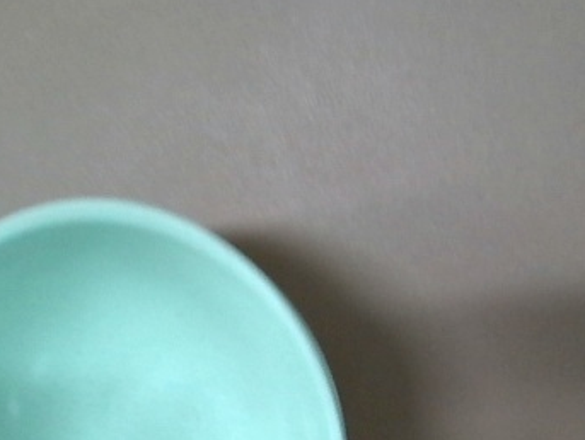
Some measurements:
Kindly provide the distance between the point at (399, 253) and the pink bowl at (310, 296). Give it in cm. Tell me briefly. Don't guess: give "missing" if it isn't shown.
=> missing
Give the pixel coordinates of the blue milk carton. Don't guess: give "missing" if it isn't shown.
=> missing
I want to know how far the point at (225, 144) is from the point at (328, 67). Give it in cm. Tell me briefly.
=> Just about 4.0 centimetres.
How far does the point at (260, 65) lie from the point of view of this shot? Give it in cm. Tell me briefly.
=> 21.2 centimetres or so.
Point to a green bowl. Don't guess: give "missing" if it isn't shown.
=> (91, 384)
